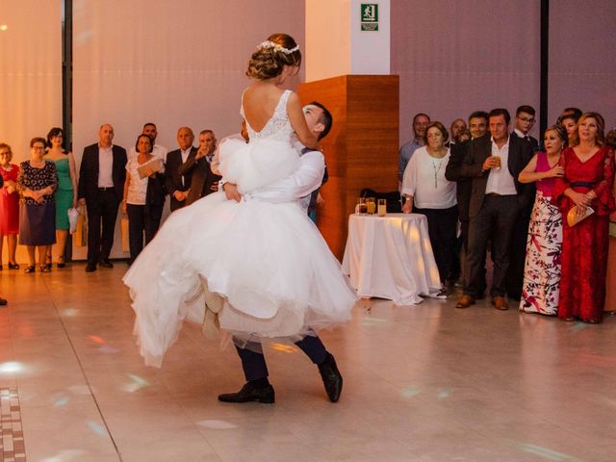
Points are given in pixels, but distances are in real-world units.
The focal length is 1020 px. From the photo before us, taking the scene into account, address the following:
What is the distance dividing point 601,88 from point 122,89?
611cm

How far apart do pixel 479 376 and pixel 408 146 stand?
5367mm

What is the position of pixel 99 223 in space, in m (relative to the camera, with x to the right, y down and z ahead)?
(-2.25, -0.08, 10.98)

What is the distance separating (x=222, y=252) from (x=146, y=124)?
6.95 meters

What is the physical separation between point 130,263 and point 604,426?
7438mm

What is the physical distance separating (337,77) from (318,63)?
902mm

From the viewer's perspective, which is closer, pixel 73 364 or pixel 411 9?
pixel 73 364

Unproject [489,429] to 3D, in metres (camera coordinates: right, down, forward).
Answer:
(0.80, 0.87, 4.46)

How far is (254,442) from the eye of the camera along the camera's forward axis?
426 centimetres

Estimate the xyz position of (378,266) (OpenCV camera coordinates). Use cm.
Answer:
(58, 29, 835)

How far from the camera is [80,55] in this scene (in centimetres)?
1147

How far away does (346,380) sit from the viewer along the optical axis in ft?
17.9

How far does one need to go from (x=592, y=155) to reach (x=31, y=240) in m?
5.79

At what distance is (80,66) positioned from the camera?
11.5 m

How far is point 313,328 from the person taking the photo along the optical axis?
4754mm

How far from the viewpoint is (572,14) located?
13000 millimetres

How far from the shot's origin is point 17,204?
421 inches

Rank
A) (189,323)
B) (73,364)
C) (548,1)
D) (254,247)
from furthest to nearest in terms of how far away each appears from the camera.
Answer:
(548,1) > (189,323) > (73,364) > (254,247)

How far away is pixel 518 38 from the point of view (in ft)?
42.1

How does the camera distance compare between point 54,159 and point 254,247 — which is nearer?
point 254,247

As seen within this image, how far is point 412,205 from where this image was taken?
30.0ft

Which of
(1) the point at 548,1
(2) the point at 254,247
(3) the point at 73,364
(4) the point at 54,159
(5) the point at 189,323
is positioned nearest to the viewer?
(2) the point at 254,247

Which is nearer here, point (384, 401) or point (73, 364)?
point (384, 401)
